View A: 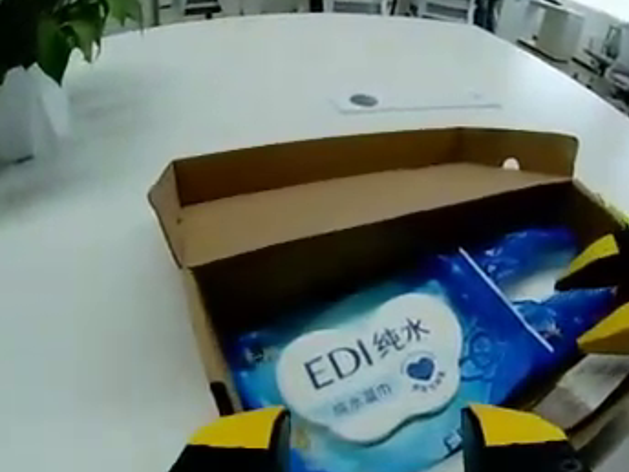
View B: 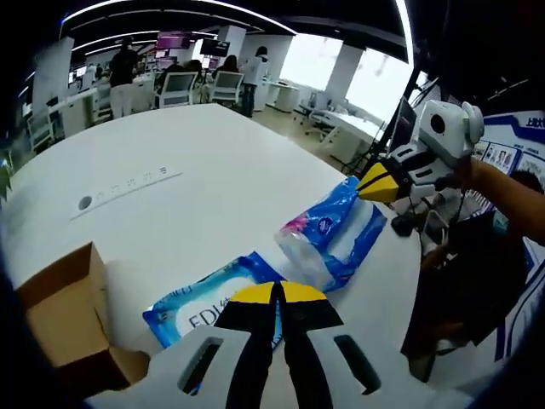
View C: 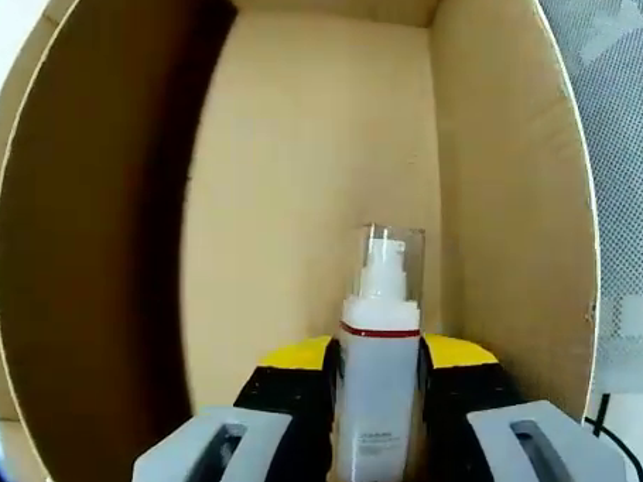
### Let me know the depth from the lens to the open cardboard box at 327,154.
about 0.135 meters

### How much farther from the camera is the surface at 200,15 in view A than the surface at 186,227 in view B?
2.308 meters

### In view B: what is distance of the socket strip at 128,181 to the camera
about 0.289 meters

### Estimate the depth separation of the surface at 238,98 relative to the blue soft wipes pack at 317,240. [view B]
about 2.709 meters

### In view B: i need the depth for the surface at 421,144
about 0.177 meters

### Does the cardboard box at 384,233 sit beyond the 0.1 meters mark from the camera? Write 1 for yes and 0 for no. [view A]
1

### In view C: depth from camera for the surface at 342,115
about 0.136 meters

